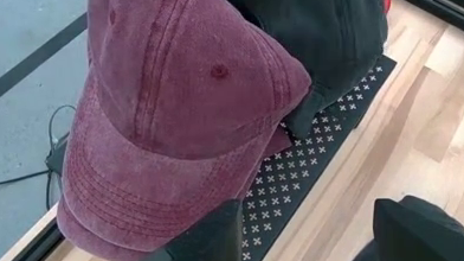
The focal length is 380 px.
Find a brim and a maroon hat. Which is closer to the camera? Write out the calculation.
Brim: at (140, 193), depth ≈ 26.1 cm
Maroon hat: at (195, 84), depth ≈ 20.6 cm
Comparison: 20.6 < 26.1
Answer: maroon hat
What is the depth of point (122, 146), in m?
0.251
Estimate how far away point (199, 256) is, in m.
0.070
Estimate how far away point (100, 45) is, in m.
0.208
